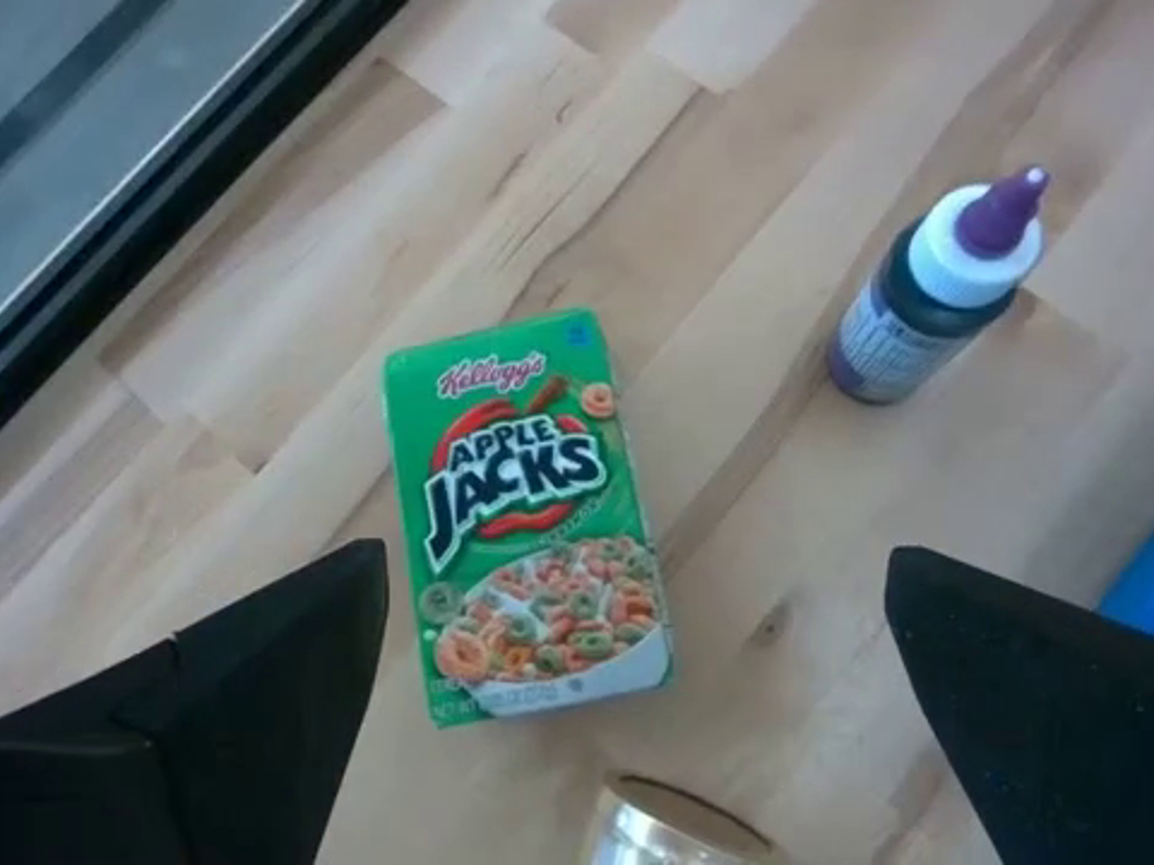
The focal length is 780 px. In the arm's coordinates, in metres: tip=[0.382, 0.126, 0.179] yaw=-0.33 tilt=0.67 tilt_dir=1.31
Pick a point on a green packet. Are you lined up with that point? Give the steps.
Green packet: pixel (532, 563)
Spot straight below the gripper: (630, 636)
Gap right in the image ≈ -0.029 m
Gap up in the image ≈ 0.022 m
Image right, in the arm's axes = (cos(yaw), sin(yaw)) = (cos(-0.33), sin(-0.33)) = (0.946, -0.324)
Image up, in the arm's axes = (-sin(yaw), cos(yaw)) = (0.324, 0.946)
Move = gap right × image right + gap up × image up = -0.029 × (0.946, -0.324) + 0.022 × (0.324, 0.946) = (-0.020, 0.030) m
Goal = tip + move = (0.382, 0.126) + (-0.020, 0.030) = (0.362, 0.156) m
Length of the move = √((-0.020)² + 0.030²) = 0.036 m
Lined up (within 0.02 m)? 0.036 ≥ 0.02, so no
